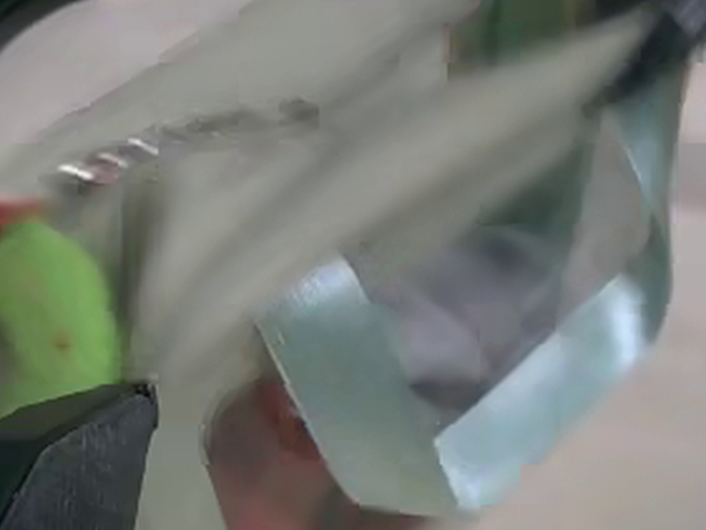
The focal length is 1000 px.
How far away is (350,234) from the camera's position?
210 millimetres

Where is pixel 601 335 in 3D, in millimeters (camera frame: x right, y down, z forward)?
(69, 20, 269)

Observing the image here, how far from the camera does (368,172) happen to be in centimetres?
21.8

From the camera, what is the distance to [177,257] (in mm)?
201

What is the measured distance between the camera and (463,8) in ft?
0.892

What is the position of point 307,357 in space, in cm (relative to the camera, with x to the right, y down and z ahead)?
(-0.9, 2.0, 21.0)

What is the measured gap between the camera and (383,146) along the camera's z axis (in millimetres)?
224

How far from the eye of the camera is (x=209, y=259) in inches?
7.95

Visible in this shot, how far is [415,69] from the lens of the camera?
256mm

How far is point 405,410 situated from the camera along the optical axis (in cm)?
21.9

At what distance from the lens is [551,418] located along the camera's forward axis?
25.8 centimetres

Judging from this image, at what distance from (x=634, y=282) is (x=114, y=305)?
147 mm

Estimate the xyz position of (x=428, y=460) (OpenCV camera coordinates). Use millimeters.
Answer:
(18, 46, 228)
